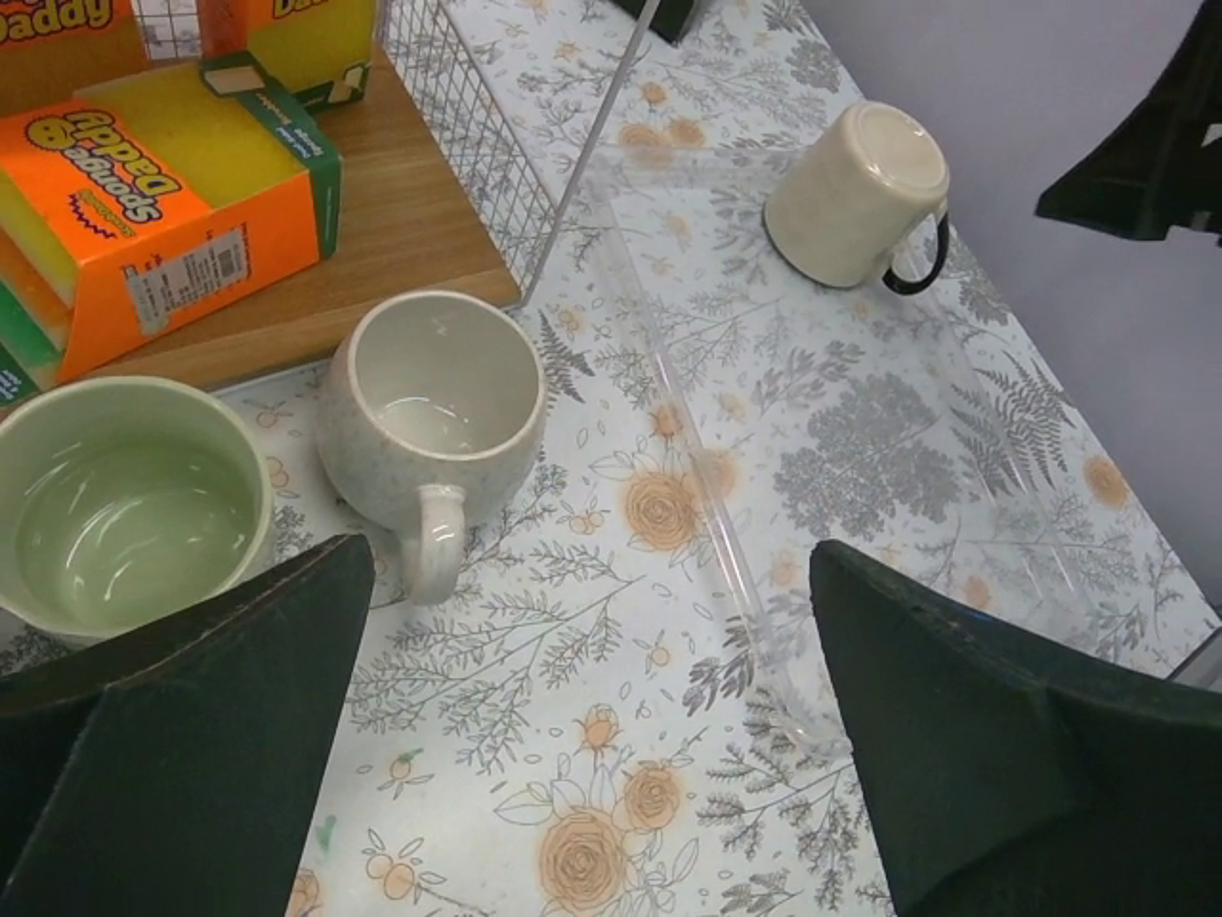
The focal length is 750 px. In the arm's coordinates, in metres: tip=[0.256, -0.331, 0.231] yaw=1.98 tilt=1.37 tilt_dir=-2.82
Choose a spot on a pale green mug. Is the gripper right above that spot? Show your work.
Pale green mug: pixel (134, 478)
Where the gripper would land: (412, 711)
Gap right in the picture ≈ -0.123 m
Gap up in the picture ≈ 0.077 m
Picture right, in the arm's axes = (cos(yaw), sin(yaw)) = (cos(1.98), sin(1.98)) = (-0.398, 0.917)
Picture up, in the arm's axes = (-sin(yaw), cos(yaw)) = (-0.917, -0.398)
Move = gap right × picture right + gap up × picture up = -0.123 × (-0.398, 0.917) + 0.077 × (-0.917, -0.398) = (-0.022, -0.143) m
Goal = tip + move = (0.256, -0.331) + (-0.022, -0.143) = (0.234, -0.474) m
Length of the move = √((-0.022)² + (-0.143)²) = 0.145 m
Lined up (within 0.02 m)? 0.145 ≥ 0.02, so no
